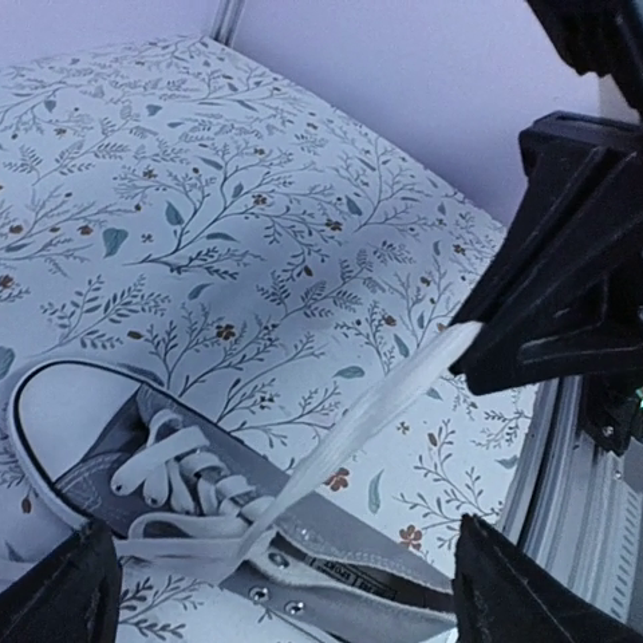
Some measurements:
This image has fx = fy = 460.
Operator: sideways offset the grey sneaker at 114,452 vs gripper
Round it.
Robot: left: 8 cm
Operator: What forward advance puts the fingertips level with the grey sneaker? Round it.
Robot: 8 cm
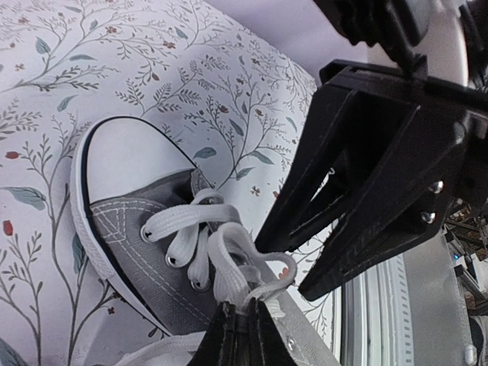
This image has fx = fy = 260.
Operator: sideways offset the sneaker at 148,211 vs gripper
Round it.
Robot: left: 4 cm
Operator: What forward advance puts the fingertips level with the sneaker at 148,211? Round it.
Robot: 3 cm
